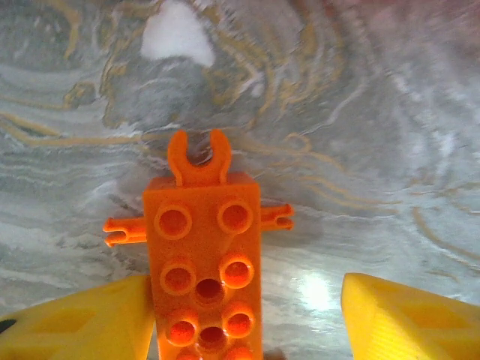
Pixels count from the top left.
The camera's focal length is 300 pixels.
Are my finger tips less than 4 centimeters off from the orange studded brick at (204, 262)? yep
